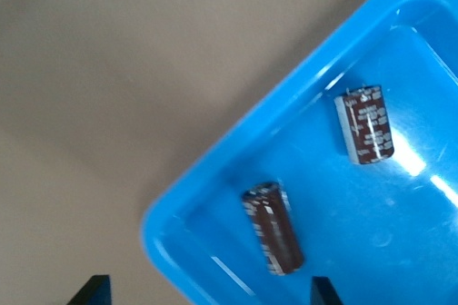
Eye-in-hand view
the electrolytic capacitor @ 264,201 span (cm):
6
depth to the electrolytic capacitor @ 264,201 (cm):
24
